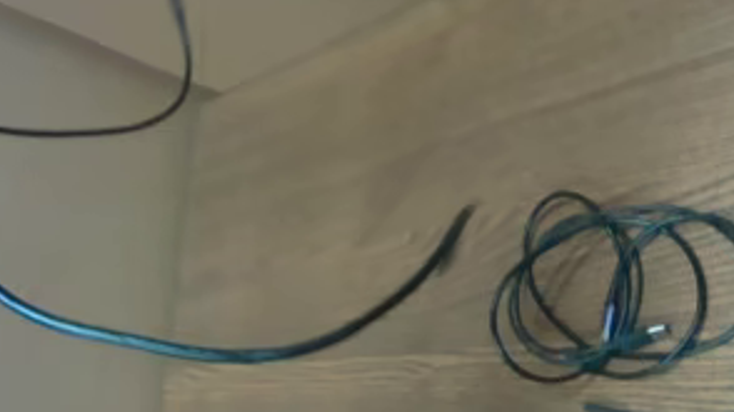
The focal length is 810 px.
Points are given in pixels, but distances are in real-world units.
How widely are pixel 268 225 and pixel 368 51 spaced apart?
9.64 inches

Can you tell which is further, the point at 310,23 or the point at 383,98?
the point at 310,23

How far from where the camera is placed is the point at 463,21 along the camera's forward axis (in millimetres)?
823

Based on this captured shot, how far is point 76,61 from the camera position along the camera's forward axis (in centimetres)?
111.4

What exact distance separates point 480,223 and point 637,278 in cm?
18.1

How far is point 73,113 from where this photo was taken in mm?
1105

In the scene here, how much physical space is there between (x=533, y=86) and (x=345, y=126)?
27.5 cm

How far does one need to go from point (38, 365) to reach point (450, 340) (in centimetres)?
55.7

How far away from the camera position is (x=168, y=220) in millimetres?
1179

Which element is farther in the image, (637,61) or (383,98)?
(383,98)

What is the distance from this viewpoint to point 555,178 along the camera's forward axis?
0.680m

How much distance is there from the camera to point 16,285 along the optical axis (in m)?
1.033

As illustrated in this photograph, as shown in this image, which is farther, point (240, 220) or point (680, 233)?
point (240, 220)

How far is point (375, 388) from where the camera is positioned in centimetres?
79.5

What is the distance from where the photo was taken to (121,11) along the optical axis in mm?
1014

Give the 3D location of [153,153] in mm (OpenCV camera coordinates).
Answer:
(-281, -69, 1175)

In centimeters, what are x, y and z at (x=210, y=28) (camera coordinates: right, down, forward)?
(-17.8, -20.9, 102.4)

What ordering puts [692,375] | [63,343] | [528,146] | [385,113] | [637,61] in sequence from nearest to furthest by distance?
1. [692,375]
2. [637,61]
3. [528,146]
4. [385,113]
5. [63,343]

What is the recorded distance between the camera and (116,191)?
1132mm

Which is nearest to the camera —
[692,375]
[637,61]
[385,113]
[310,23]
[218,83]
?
[692,375]

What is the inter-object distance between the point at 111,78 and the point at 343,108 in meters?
0.362

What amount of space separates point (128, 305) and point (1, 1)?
15.46 inches

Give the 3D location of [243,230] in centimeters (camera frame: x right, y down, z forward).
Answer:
(-14.8, 3.3, 105.7)
